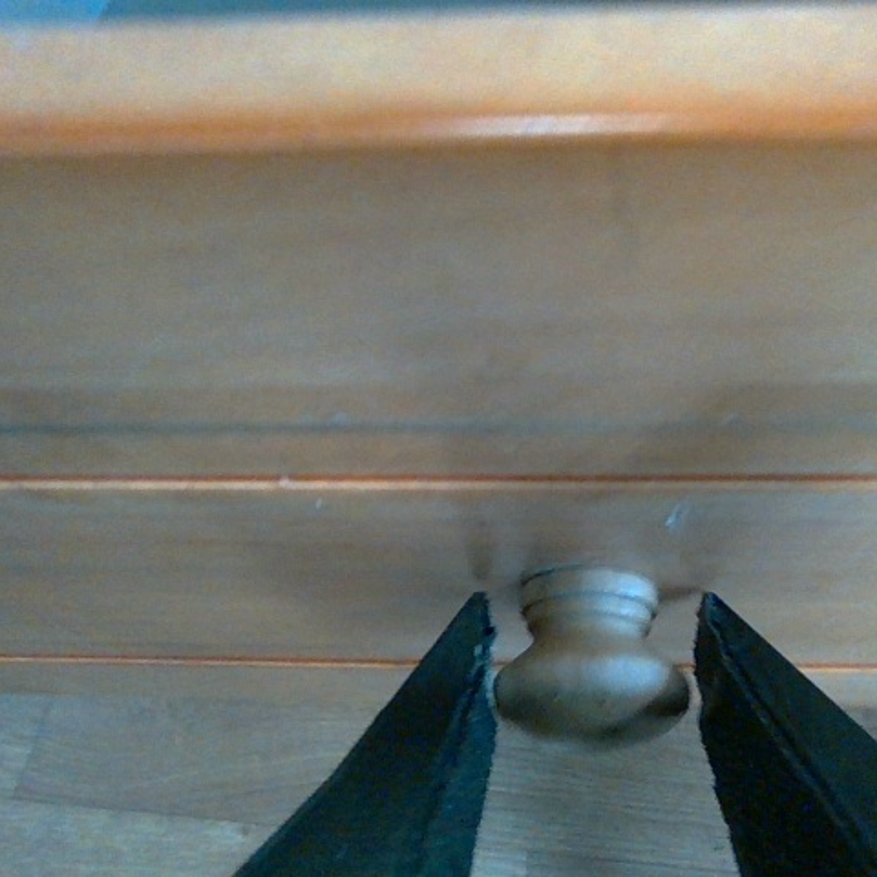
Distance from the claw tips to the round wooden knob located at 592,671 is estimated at 0.8 inches.
